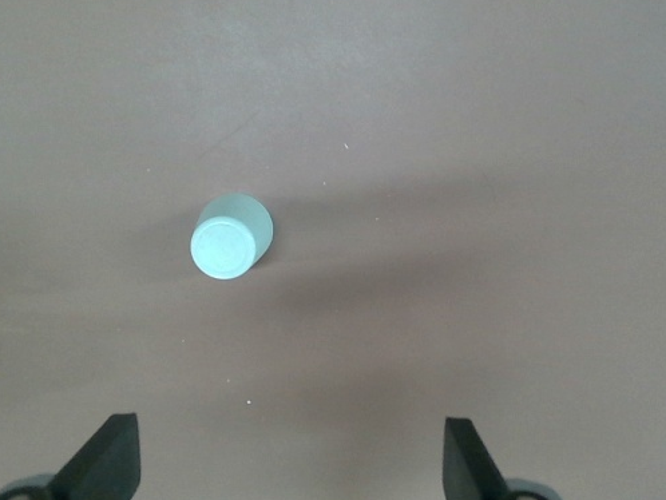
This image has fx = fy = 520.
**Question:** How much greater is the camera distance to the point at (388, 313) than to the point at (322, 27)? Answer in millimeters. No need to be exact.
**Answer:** about 72 mm

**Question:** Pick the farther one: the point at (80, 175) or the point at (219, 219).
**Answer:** the point at (80, 175)

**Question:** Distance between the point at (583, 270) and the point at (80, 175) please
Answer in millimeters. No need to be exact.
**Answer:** about 526 mm

